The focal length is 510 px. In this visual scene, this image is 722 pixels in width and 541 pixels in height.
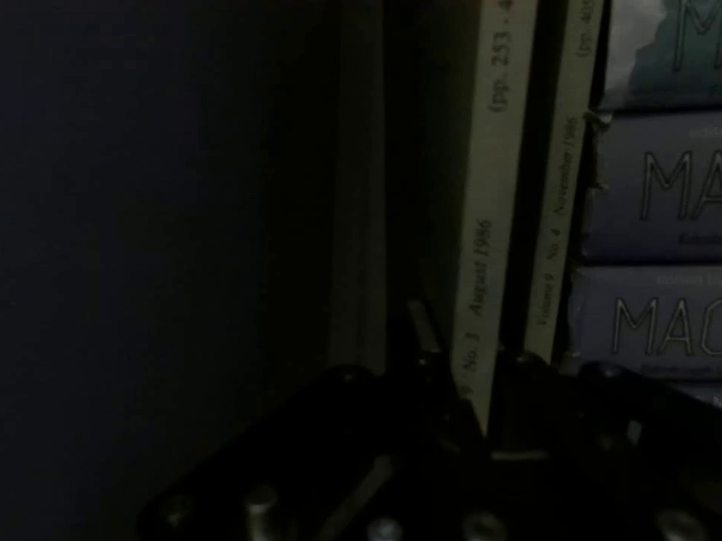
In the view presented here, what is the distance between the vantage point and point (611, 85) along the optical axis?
5.65 inches

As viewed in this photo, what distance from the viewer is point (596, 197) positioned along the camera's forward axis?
0.496 ft

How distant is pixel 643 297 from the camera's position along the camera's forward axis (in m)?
0.160

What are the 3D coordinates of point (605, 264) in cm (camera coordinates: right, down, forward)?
(7.5, -0.2, 16.1)

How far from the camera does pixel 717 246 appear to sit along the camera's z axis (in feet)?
0.499

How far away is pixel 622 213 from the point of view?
0.151 m

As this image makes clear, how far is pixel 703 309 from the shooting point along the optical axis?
0.159m

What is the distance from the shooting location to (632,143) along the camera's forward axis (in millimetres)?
148

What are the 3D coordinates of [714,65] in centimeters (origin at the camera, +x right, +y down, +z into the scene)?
(9.3, -5.4, 13.9)

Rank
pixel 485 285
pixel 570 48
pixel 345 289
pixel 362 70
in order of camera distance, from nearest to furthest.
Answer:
pixel 485 285 < pixel 570 48 < pixel 362 70 < pixel 345 289

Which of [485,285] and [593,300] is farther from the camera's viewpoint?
[593,300]

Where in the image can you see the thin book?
(491, 248)

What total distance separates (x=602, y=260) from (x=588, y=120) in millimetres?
42

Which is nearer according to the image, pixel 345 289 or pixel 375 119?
pixel 375 119

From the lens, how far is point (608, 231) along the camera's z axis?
0.505 feet

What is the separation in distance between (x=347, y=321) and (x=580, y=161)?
0.705ft

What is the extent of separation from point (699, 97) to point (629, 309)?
0.063 m

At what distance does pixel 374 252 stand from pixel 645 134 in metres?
0.198
